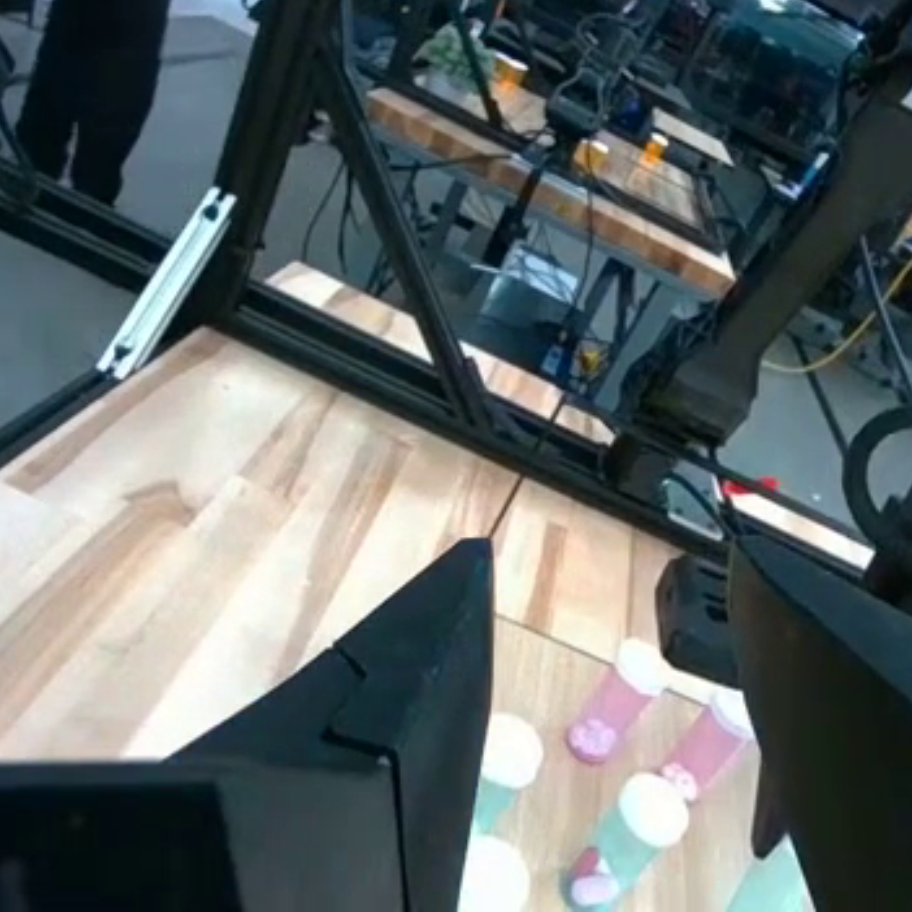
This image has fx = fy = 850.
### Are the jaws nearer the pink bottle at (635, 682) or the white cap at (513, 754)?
white cap

